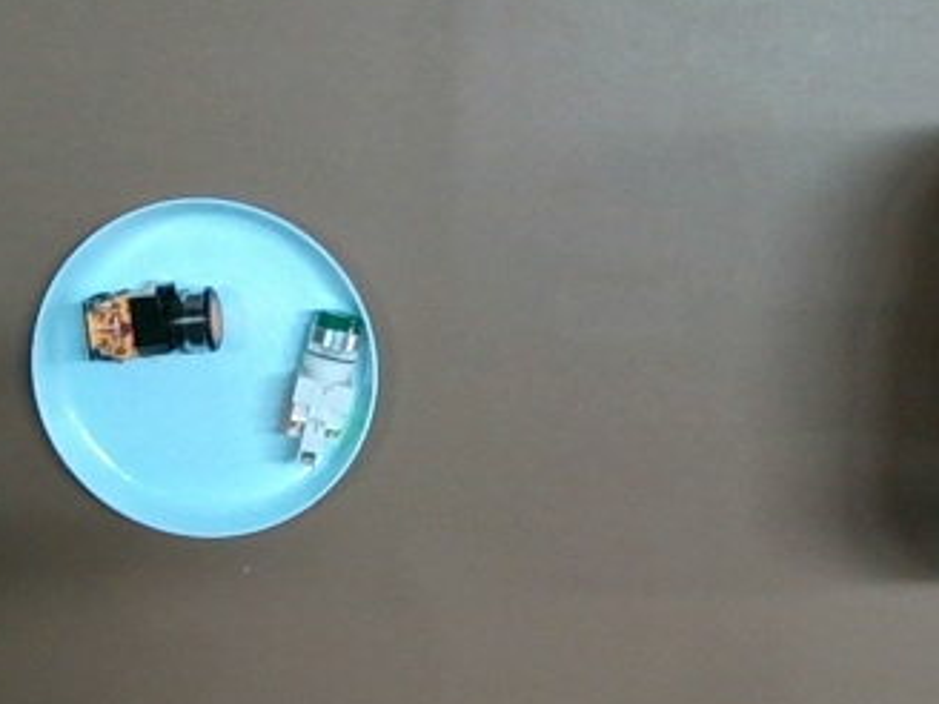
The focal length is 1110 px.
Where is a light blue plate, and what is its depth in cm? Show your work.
Pixel: (173, 439)
Edge pixels: (32, 367), (376, 367)
Size in the image = 376 - 32 = 344 px
Actual size: about 18.6 cm
Distance from the camera = focal length * actual size / size in the image = 1110 * 18.6 / 344 = 60.0 cm
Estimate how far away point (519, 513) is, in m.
0.635
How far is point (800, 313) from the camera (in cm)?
60.3
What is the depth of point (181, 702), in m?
0.666
